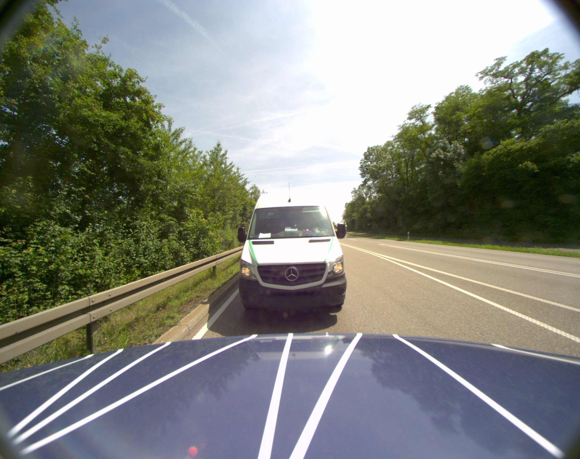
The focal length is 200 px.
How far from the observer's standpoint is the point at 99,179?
6.09 metres

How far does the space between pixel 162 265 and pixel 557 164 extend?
2659 cm

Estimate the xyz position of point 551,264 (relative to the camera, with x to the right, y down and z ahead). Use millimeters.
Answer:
(10140, 1268, 7945)

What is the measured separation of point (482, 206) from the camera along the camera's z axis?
24329mm

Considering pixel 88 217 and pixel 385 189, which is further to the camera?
pixel 385 189

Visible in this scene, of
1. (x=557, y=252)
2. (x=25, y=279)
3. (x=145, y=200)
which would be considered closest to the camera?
(x=25, y=279)

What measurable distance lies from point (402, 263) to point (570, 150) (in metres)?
18.6

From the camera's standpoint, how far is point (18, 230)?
12.3ft

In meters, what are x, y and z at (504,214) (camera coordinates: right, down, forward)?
(20.46, -1.66, 19.52)

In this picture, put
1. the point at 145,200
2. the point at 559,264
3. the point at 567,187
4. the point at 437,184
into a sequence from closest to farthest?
the point at 145,200 < the point at 559,264 < the point at 567,187 < the point at 437,184

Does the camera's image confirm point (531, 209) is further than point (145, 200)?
Yes

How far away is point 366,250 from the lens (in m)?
14.4

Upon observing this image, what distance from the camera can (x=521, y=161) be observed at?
57.5ft

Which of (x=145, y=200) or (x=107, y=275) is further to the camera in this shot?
(x=145, y=200)

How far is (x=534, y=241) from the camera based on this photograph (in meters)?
16.2

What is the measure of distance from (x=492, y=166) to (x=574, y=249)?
9.04 meters

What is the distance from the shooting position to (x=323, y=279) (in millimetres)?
3262

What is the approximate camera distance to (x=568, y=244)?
14089 mm

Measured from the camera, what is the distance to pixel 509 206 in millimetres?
19581

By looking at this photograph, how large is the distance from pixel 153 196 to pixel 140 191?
52.1 inches

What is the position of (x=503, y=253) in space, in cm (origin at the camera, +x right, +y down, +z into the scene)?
(1163, 120, 1117)

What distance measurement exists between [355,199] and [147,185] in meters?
67.2

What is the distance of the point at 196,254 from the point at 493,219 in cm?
2750
